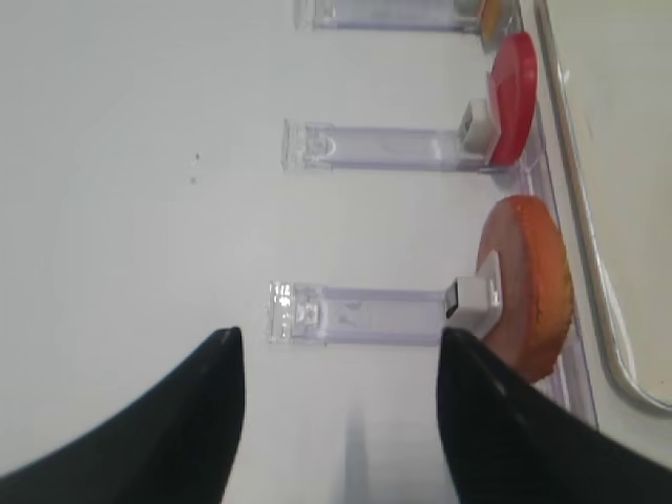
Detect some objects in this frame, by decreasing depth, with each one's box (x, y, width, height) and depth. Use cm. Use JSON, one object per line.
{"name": "beige tray", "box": [537, 0, 135, 413], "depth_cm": 41.5}
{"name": "clear plastic rail", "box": [282, 121, 219, 51], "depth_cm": 37.8}
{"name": "clear plastic rail", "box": [268, 281, 178, 65], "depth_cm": 32.0}
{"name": "red round disc", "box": [490, 33, 49, 133], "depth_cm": 31.0}
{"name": "orange round disc", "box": [478, 196, 95, 186], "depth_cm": 22.8}

